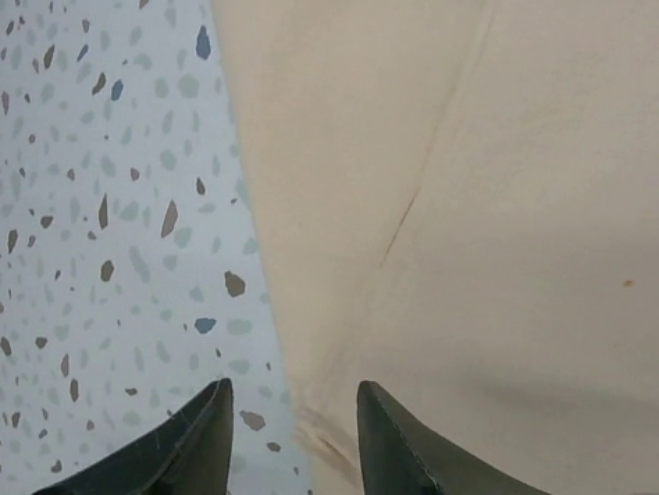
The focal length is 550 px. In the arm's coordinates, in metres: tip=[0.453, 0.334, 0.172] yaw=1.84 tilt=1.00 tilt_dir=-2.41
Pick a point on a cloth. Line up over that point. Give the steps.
Cloth: pixel (512, 195)
Spot straight below the gripper: (437, 365)
Error right in the picture ≈ 0.029 m
Error up in the picture ≈ 0.072 m
Picture right, in the arm's axes = (cos(yaw), sin(yaw)) = (cos(1.84), sin(1.84)) = (-0.266, 0.964)
Picture up, in the arm's axes = (-sin(yaw), cos(yaw)) = (-0.964, -0.266)
Move = error right * picture right + error up * picture up = 0.029 * (-0.266, 0.964) + 0.072 * (-0.964, -0.266) = (-0.077, 0.009) m
Goal = tip + move = (0.453, 0.334) + (-0.077, 0.009) = (0.376, 0.343) m
Length of the move = sqrt((-0.077)^2 + 0.009^2) = 0.078 m
Lined up before moving (within 0.02 m)? 0.078 >= 0.02, so no
